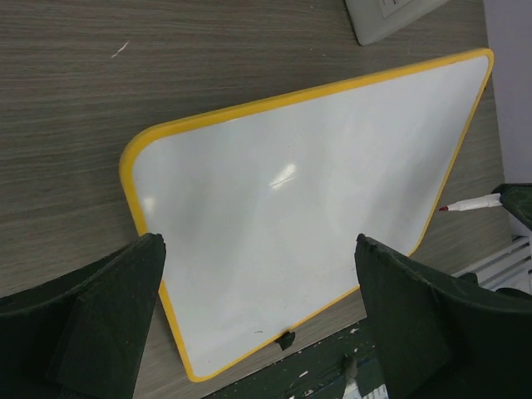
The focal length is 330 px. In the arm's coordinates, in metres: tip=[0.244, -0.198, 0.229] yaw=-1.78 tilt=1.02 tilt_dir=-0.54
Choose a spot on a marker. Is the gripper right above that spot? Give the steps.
Marker: at (486, 201)
Where the gripper would land: (206, 235)
Gap right in the picture ≈ 0.213 m
Gap up in the picture ≈ 0.025 m
Picture right, in the arm's axes = (cos(yaw), sin(yaw)) = (cos(-1.78), sin(-1.78)) = (-0.208, -0.978)
Picture up, in the arm's axes = (-sin(yaw), cos(yaw)) = (0.978, -0.208)
Move = gap right × picture right + gap up × picture up = 0.213 × (-0.208, -0.978) + 0.025 × (0.978, -0.208) = (-0.020, -0.214) m
Goal = tip + move = (0.244, -0.198) + (-0.020, -0.214) = (0.224, -0.412) m
Distance to move = √((-0.020)² + (-0.214)²) = 0.215 m
Lined up (within 0.02 m)? 0.215 ≥ 0.02, so no
